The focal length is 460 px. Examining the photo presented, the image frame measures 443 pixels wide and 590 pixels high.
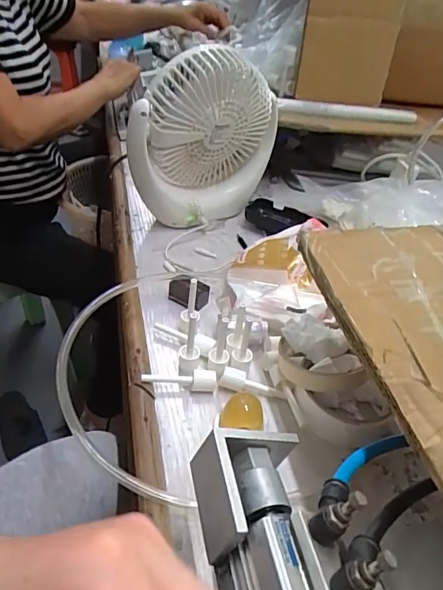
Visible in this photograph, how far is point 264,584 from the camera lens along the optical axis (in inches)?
8.59

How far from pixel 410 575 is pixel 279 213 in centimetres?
47.9

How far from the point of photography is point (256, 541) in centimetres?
23.0

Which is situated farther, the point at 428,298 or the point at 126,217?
the point at 126,217

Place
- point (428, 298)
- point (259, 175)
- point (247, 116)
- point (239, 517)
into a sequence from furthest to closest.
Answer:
point (259, 175) → point (247, 116) → point (428, 298) → point (239, 517)

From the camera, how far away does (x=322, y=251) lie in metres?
0.356

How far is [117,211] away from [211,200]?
0.130 m

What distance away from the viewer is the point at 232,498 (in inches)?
9.55

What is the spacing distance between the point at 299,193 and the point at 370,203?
0.153 metres

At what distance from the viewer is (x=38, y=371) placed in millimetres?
1516

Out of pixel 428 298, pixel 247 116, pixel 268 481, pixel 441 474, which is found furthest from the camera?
pixel 247 116

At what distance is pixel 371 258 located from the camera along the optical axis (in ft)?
1.157

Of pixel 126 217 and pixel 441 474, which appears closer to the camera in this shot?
pixel 441 474

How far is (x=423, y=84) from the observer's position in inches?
30.60

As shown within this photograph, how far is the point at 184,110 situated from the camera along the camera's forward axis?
0.529 metres

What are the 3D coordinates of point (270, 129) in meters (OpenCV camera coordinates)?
(0.065, -0.219, 0.602)

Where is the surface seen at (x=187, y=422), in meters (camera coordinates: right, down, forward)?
(-0.028, 0.106, 0.385)

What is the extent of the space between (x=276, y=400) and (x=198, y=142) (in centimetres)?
32.0

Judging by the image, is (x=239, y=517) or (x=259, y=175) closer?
(x=239, y=517)

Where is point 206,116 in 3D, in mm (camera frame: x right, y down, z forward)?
(-18, -211, 537)

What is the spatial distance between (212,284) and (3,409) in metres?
0.939

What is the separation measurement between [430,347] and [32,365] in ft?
4.744

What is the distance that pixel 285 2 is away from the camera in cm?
74.2
